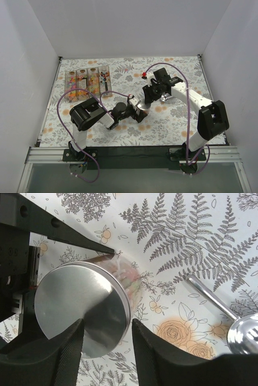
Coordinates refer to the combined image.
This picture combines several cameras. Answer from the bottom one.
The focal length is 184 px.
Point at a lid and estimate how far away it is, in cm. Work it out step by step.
Position in the image: (76, 310)
Endpoints: (39, 283), (127, 331)
Size in pixels = √((127 - 39)² + (331 - 283)²) = 100 px
Actual size ≈ 8.4 cm
Depth = focal length × actual size / size in pixels = 184 × 8.4 / 100 = 15.5 cm
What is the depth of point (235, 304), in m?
0.206
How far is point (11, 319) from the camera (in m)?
0.316
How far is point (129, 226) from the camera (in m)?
0.214
